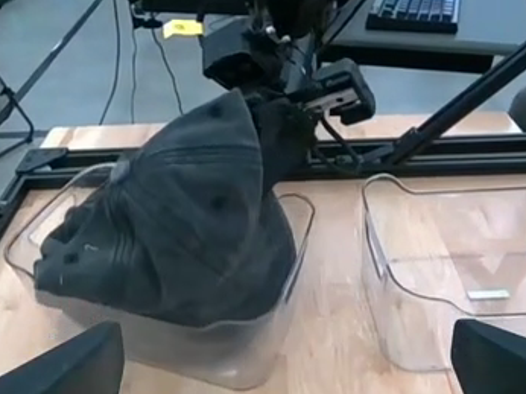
Input: Suppose the gripper grabbed at its current spot and missed the dark hat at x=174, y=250; from the camera's view, was the dark hat to the right or left of the miss?
Output: left
Input: Which direction, left or right, do you sweep the dark hat to get it farther from the gripper, as the camera sees it?
Output: left
